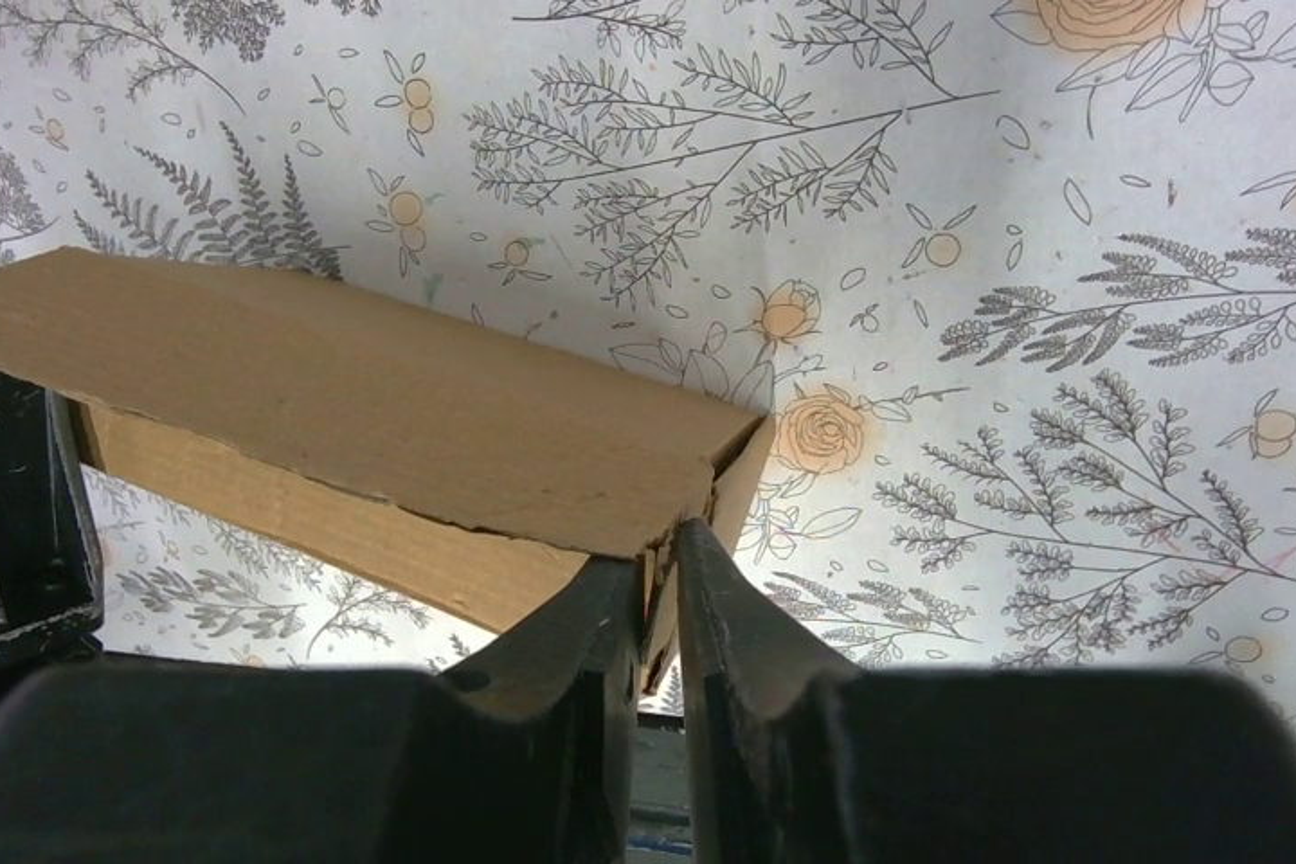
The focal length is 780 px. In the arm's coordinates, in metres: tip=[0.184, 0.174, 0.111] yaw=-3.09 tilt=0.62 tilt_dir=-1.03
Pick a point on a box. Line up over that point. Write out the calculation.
Box: pixel (436, 450)
Going straight down, the gripper lands at: (738, 435)
Gap right in the image ≈ -0.042 m
Gap up in the image ≈ 0.015 m
Image right, in the arm's axes = (cos(yaw), sin(yaw)) = (cos(-3.09), sin(-3.09)) = (-0.999, -0.052)
Image up, in the arm's axes = (-sin(yaw), cos(yaw)) = (0.052, -0.999)
Move = gap right × image right + gap up × image up = -0.042 × (-0.999, -0.052) + 0.015 × (0.052, -0.999) = (0.043, -0.013) m
Goal = tip + move = (0.184, 0.174) + (0.043, -0.013) = (0.227, 0.161) m
Length of the move = √(0.043² + (-0.013)²) = 0.045 m
Lined up already (within 0.02 m)? 0.045 ≥ 0.02, so no
